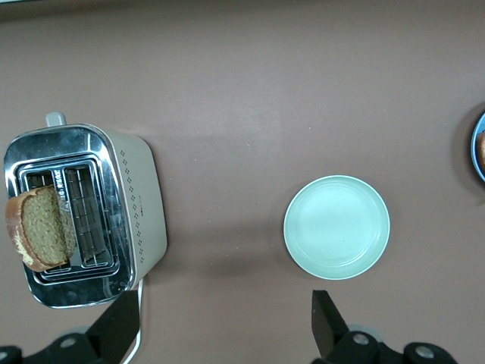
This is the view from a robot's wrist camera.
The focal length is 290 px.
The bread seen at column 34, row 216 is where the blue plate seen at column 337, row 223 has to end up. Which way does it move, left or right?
left
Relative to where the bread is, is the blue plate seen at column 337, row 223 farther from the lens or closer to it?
farther
